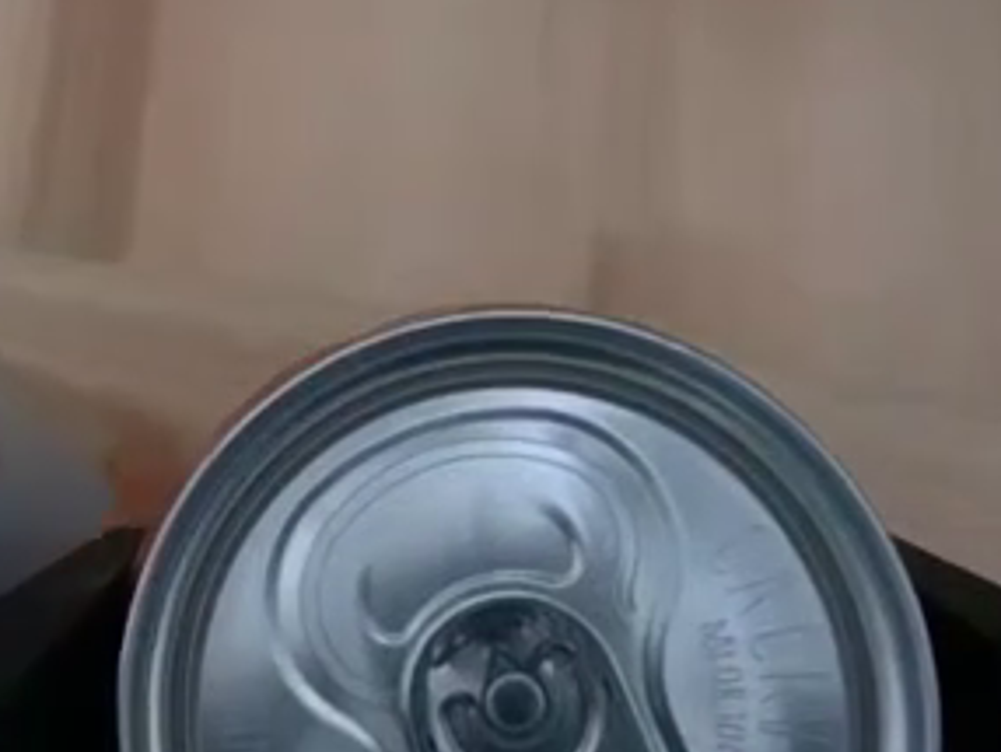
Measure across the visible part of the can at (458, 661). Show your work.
Real span ~ 5.5 cm
Edge pixels: (124, 661), (929, 661)
Span in the image = 929 - 124 = 805 px
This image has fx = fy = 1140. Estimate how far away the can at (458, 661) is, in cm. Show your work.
Depth = focal length * real span / span in the image = 1140 * 5.5 / 805 = 7.8 cm
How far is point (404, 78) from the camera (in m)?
0.271
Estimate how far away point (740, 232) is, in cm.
25.4
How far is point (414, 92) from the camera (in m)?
0.270
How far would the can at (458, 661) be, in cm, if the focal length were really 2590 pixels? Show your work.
Depth = focal length * real span / span in the image = 2590 * 5.5 / 805 = 17.7 cm
